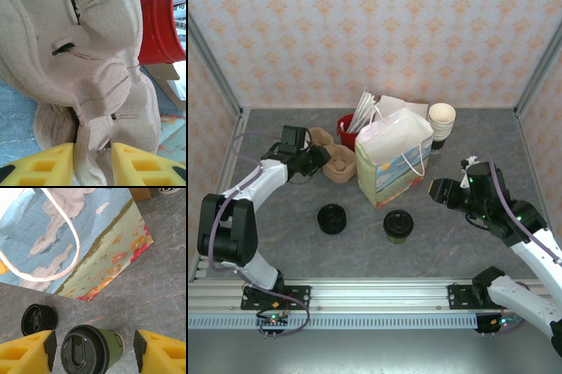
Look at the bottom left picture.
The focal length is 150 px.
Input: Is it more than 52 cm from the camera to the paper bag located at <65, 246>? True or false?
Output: false
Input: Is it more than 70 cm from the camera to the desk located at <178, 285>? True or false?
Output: false
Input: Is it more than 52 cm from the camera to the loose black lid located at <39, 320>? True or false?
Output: false
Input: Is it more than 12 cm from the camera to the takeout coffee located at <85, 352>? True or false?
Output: true
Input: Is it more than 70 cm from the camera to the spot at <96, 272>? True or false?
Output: false
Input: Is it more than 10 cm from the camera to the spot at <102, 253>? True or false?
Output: true
